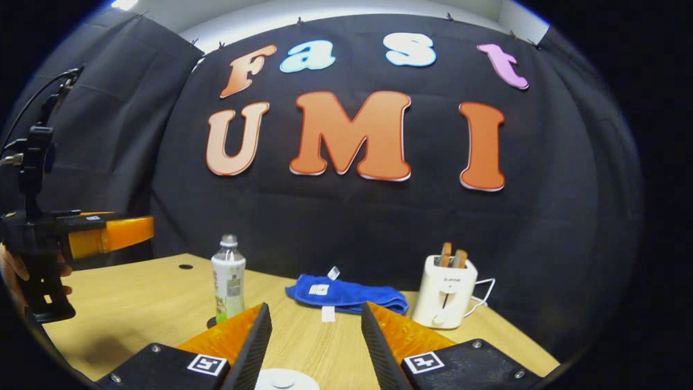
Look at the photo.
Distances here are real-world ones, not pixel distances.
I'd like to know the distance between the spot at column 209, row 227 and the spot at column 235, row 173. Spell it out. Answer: twenty-seven centimetres
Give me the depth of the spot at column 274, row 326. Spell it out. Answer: thirty-six centimetres
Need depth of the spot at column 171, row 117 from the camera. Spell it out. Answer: eighty-one centimetres
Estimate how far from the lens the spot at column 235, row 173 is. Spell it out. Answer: seventy-three centimetres
